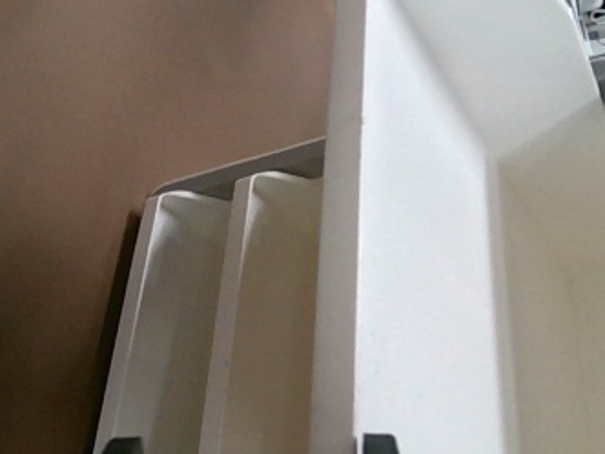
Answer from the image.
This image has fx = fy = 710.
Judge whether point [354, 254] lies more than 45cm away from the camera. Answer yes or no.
No
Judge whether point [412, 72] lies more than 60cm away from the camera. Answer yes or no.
No
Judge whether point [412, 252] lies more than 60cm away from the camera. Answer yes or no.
No
